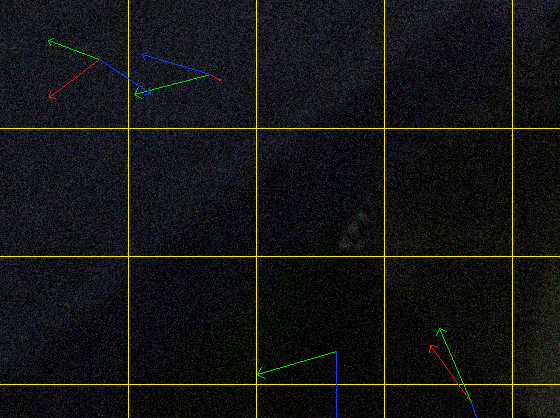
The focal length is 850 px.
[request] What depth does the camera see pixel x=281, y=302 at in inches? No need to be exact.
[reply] 4 in
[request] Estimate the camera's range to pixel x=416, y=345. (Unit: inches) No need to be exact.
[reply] 4 in
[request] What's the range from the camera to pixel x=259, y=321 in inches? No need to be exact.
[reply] 4 in
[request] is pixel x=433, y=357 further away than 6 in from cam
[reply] no
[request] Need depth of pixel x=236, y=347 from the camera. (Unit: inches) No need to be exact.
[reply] 4 in
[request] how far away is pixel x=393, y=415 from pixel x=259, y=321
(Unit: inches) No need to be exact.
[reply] 1 in
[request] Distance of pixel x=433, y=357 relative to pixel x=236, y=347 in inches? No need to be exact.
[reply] 1 in
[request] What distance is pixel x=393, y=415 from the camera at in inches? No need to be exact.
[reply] 3 in
